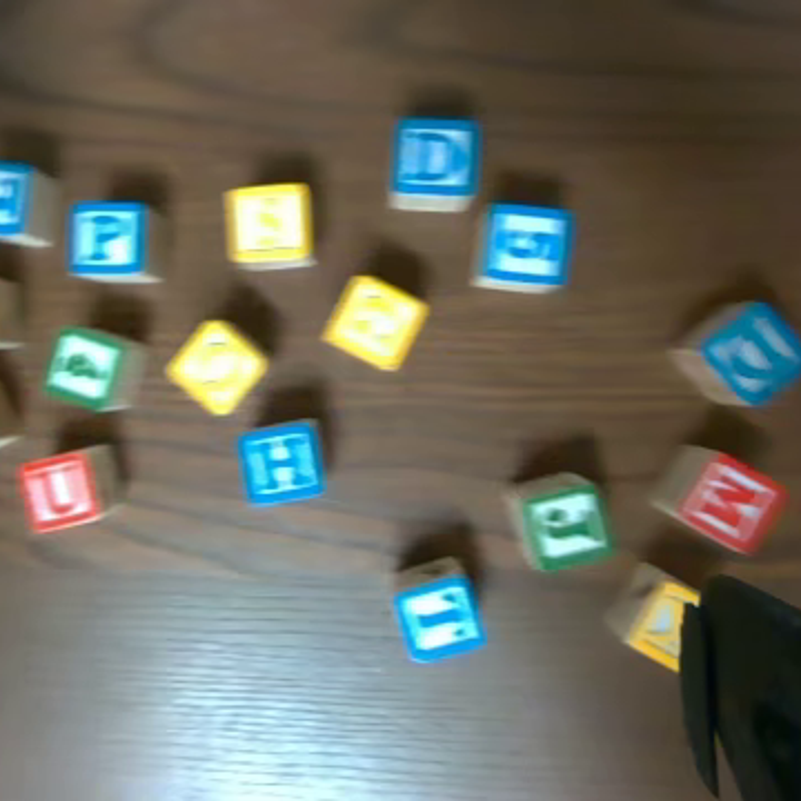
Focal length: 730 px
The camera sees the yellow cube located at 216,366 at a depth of 30.0 centimetres.
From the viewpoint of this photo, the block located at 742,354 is 27.7 centimetres away.
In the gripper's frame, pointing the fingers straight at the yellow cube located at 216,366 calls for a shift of 3.7 centimetres left and 4.2 centimetres down.
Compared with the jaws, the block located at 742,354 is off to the right.
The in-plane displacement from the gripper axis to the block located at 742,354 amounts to 16.8 centimetres right and 2.9 centimetres down.
